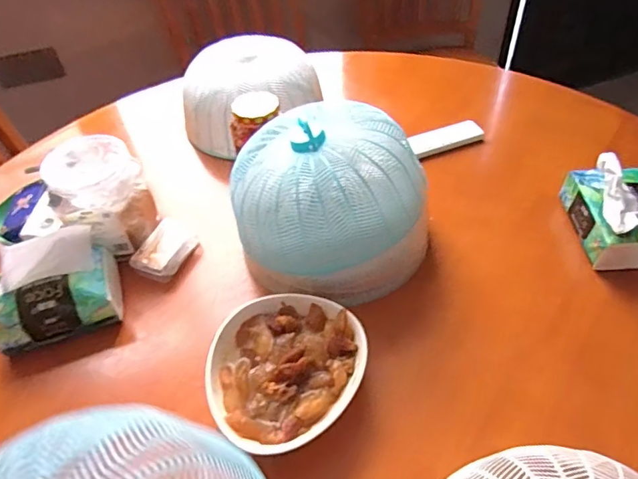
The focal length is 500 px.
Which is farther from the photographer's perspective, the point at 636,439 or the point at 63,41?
the point at 63,41

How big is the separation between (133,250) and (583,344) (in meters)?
0.552

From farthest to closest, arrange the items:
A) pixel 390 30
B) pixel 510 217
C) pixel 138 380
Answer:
1. pixel 390 30
2. pixel 510 217
3. pixel 138 380

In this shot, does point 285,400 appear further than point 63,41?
No

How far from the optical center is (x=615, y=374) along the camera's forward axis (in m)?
0.520

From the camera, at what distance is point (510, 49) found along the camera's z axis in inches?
72.94

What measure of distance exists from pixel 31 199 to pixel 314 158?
0.442m

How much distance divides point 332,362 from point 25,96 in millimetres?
1447

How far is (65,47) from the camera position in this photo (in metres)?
1.690

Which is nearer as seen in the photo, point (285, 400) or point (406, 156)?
point (285, 400)

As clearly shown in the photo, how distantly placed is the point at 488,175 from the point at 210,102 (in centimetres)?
44.2

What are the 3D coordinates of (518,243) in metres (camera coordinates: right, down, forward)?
(0.263, 0.005, 0.656)

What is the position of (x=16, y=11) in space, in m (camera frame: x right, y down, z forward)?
(-0.958, -0.722, 1.591)

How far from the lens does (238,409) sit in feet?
1.596

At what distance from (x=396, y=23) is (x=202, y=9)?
0.589 metres

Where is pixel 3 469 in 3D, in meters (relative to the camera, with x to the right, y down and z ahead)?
(-0.198, 0.144, 0.316)

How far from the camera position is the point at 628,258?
23.23 inches

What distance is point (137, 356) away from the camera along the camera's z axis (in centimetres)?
58.2

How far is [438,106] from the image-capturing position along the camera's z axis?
885mm

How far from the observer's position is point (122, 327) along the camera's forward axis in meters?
0.603

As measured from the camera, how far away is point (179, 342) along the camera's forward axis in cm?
60.0

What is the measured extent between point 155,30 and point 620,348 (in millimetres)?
1711

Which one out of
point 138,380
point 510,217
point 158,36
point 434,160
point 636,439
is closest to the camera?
point 636,439
